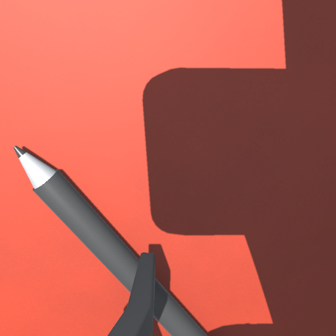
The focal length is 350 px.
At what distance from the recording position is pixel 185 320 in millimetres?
126

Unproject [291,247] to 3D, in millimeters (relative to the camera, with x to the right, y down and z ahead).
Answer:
(43, 28, 125)

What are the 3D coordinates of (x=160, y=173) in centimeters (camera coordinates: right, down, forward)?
(-0.2, 0.2, 11.2)

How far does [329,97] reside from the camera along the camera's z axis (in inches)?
4.15

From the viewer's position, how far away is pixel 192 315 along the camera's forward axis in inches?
5.32

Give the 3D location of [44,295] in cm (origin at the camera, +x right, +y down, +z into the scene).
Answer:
(-4.5, 4.6, 12.9)

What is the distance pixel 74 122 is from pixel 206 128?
3.9 cm

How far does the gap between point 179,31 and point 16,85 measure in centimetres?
4.8

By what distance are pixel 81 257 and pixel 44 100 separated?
5.5 cm

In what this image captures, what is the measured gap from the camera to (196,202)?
0.12 meters

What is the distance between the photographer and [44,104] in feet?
0.34

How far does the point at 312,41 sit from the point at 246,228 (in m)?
0.06

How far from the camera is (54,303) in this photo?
0.427ft

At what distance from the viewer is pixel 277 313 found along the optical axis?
13.7 cm

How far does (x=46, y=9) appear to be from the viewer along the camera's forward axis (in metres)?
0.09

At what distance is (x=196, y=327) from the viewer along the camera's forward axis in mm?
130
